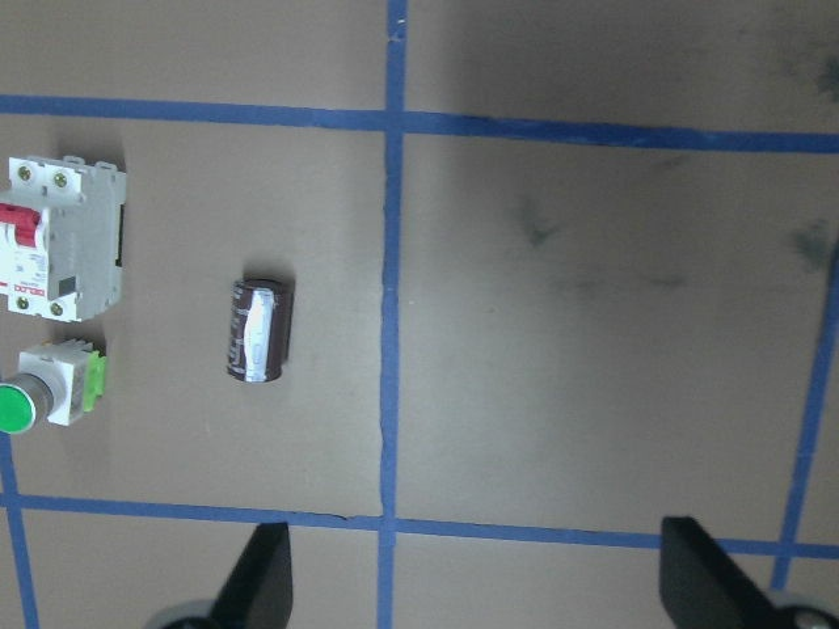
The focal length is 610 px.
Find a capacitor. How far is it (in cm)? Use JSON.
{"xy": [260, 324], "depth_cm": 31.7}
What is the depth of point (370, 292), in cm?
34.0
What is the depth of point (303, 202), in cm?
32.9
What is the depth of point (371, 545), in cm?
38.0
